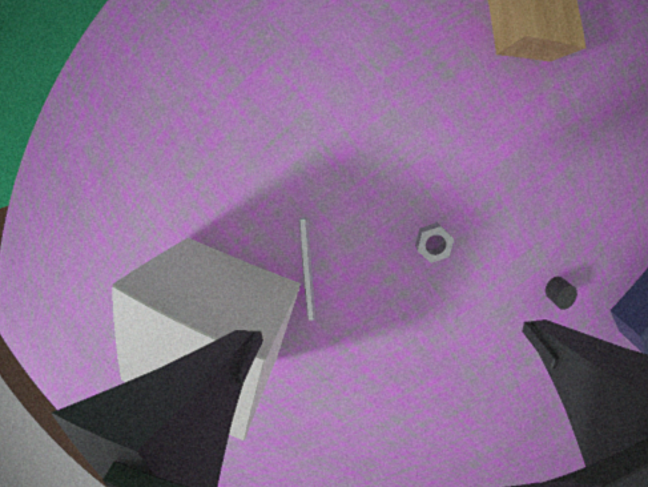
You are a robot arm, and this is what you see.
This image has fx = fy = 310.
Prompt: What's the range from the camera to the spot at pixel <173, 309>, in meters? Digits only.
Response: 0.130

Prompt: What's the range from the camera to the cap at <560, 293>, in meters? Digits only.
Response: 0.157

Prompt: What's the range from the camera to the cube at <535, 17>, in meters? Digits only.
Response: 0.096

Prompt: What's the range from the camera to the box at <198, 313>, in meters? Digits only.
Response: 0.135

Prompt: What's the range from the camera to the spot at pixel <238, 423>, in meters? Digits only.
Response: 0.142

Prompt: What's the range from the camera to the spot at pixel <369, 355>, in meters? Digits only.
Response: 0.208

